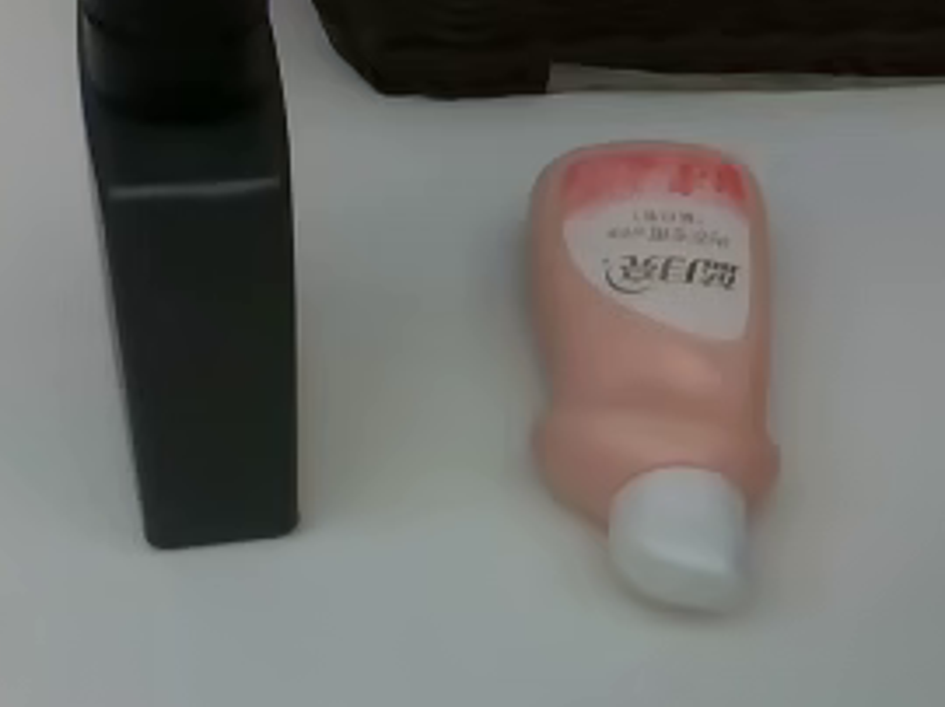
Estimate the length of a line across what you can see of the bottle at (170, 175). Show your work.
Physical size ≈ 3.3 cm
Edge pixels: (97, 183), (288, 164)
Size in pixels = √((288 - 97)² + (183 - 164)²) = 192 px
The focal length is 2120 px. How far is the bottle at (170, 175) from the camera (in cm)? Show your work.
Distance = focal length · physical size / size in pixels = 2120 · 3.3 / 192 = 36.4 cm
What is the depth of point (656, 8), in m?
0.512
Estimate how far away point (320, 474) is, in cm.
46.1
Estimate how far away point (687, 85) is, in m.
0.540
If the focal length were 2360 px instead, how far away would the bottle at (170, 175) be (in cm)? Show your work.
Distance = focal length · physical size / size in pixels = 2360 · 3.3 / 192 = 40.6 cm
